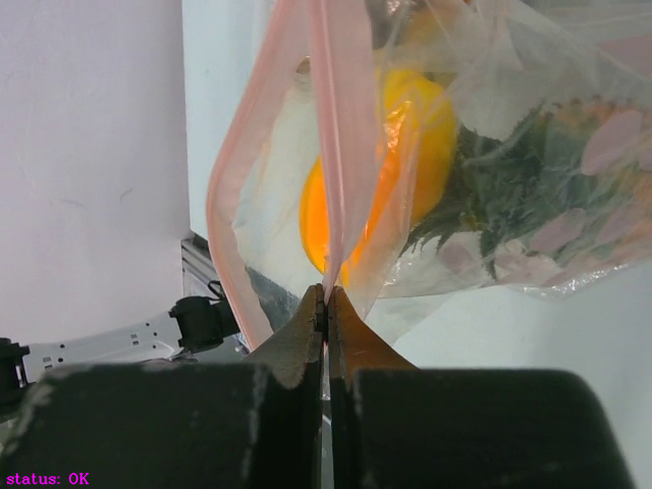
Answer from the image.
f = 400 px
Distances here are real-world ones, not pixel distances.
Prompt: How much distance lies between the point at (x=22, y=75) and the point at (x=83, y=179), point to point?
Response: I get 8 inches.

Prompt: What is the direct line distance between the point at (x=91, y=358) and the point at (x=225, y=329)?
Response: About 8 inches apart.

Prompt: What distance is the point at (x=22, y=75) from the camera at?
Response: Close to 26 inches.

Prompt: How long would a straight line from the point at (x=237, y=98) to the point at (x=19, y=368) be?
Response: About 19 inches.

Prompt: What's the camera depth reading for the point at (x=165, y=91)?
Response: Close to 32 inches.

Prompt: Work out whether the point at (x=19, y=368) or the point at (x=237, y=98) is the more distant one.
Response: The point at (x=237, y=98) lies farther out.

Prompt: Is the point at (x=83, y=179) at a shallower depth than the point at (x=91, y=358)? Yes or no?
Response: No

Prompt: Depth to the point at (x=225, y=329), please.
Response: Roughly 26 inches from the viewpoint.

